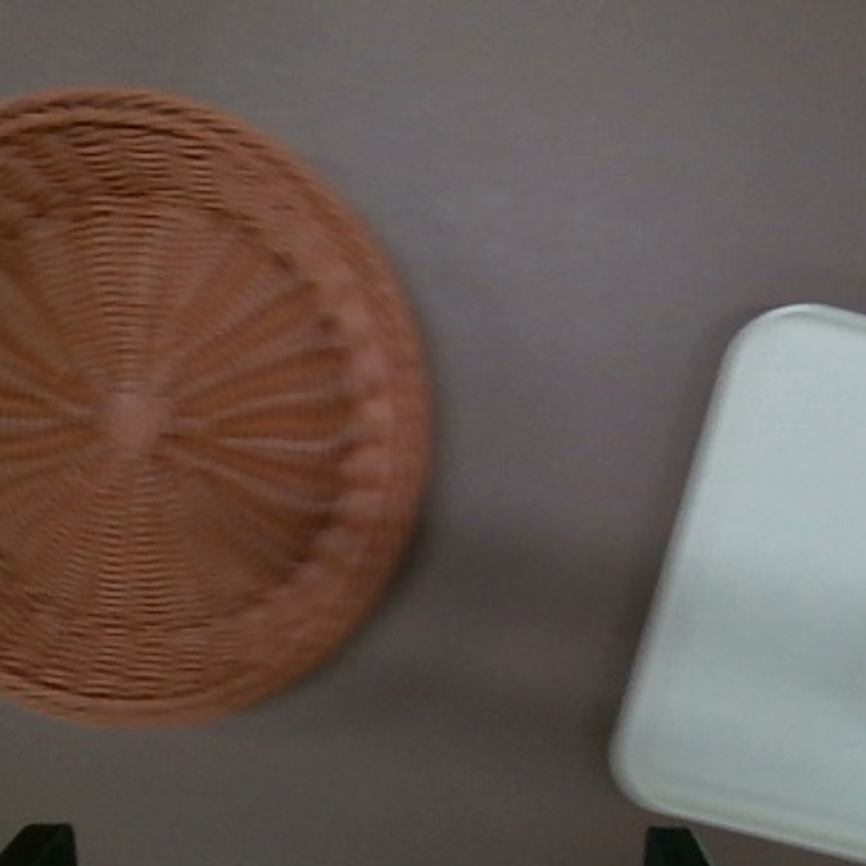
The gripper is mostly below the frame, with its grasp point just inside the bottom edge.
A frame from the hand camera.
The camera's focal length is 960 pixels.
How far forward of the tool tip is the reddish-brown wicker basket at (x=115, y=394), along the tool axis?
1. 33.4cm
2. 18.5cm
1
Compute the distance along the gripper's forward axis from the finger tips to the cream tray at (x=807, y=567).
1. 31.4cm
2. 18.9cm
1
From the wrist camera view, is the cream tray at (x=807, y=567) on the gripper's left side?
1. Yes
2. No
2
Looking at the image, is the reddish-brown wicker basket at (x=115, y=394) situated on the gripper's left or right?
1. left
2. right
1
